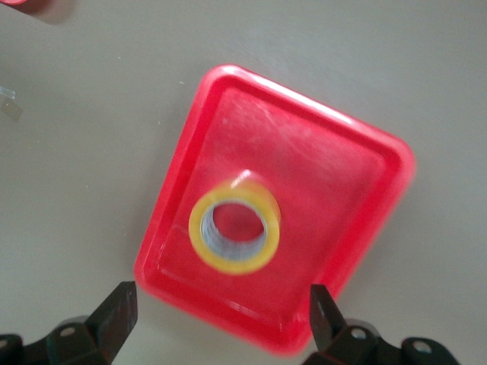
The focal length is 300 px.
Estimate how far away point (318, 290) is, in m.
0.14
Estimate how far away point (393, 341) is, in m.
0.42
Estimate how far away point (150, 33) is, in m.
0.36
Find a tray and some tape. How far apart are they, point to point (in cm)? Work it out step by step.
Tray: at (319, 160), depth ≈ 36.9 cm
Tape: at (234, 225), depth ≈ 40.9 cm
Difference in the image plane ≈ 13.9 cm
Depth difference = 40.9 - 36.9 = 4.0 cm
Distance = sqrt(difference in the image plane^2 + depth difference^2) = sqrt(13.9^2 + 4.0^2) = 14.5 cm
